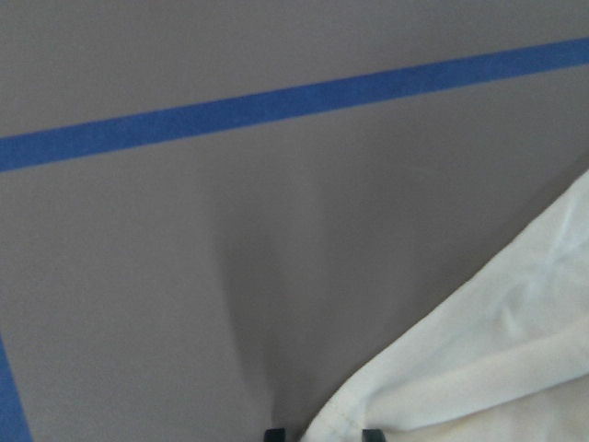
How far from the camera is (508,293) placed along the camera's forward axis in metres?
0.16

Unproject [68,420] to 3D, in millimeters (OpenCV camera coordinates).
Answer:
(-76, 66, 143)

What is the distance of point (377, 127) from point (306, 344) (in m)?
0.08

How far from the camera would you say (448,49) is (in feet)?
0.51

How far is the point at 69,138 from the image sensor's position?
13.5 cm

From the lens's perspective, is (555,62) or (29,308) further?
(555,62)

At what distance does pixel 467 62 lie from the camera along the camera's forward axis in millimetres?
158

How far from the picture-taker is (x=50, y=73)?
0.435 ft

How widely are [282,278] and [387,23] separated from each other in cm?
9.7

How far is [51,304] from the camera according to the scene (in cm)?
13.9

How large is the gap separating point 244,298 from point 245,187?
0.04 m

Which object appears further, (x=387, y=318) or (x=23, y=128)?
(x=387, y=318)

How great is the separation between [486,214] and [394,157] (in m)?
0.04

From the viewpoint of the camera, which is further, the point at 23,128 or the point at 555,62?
the point at 555,62

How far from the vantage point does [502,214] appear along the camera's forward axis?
166 mm

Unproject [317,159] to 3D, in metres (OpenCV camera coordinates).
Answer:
(0.008, -0.022, 0.151)

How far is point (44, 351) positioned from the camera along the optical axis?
0.458ft

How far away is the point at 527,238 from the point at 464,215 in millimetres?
25

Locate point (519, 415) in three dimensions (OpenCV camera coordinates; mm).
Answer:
(86, 74, 164)

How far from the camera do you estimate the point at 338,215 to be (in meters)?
0.15

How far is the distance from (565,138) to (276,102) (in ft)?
0.38
